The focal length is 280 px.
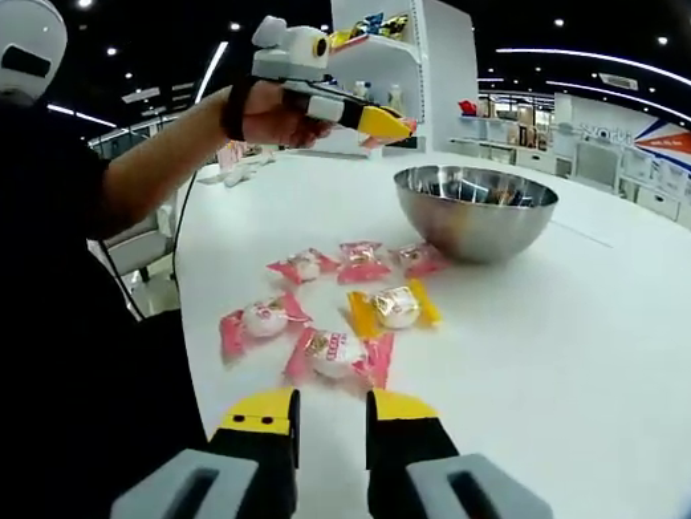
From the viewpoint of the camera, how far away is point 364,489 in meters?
0.11

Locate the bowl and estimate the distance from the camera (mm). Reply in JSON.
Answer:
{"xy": [475, 226], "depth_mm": 233}

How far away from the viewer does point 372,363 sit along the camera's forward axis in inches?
6.89

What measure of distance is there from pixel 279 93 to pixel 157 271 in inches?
71.88

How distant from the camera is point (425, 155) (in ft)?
3.72

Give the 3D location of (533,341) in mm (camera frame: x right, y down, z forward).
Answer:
(155, 67, 185)

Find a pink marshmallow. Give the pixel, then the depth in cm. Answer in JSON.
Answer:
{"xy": [338, 355], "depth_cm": 17.6}

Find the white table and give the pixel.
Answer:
[586, 335]

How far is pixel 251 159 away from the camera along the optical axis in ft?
4.69

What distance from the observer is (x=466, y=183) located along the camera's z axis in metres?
0.35

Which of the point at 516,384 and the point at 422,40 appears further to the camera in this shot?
the point at 422,40

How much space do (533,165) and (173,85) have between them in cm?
687.9

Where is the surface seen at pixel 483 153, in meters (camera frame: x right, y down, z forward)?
(1.427, -1.080, 2.489)

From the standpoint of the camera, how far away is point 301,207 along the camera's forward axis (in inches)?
21.19

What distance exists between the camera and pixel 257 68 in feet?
0.79

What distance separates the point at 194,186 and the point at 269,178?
351 mm

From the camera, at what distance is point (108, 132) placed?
4297mm

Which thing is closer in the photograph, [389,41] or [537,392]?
[537,392]

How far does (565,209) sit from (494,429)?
0.57 metres

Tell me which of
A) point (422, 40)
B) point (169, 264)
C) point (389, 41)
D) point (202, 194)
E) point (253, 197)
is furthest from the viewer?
point (169, 264)
